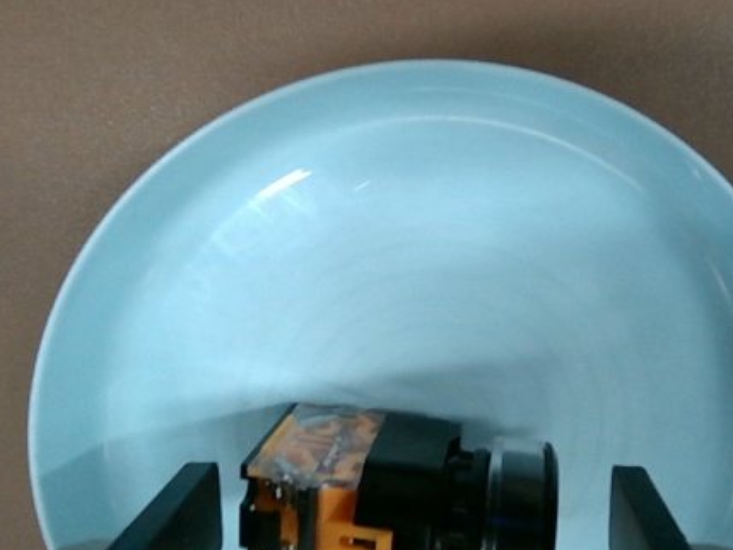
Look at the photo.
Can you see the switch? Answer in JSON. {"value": true}
